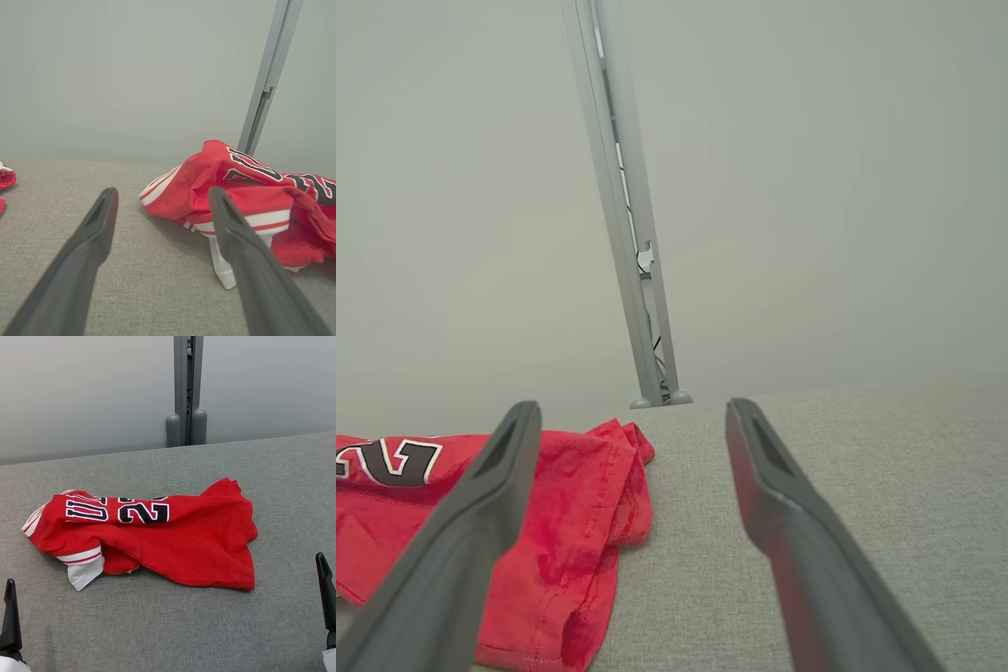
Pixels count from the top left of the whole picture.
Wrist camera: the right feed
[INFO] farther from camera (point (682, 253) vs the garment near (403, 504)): Point (682, 253)
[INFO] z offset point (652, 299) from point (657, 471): 0.39 meters
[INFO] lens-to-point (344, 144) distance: 0.65 meters
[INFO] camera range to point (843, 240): 0.70 meters
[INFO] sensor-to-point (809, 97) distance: 0.64 meters
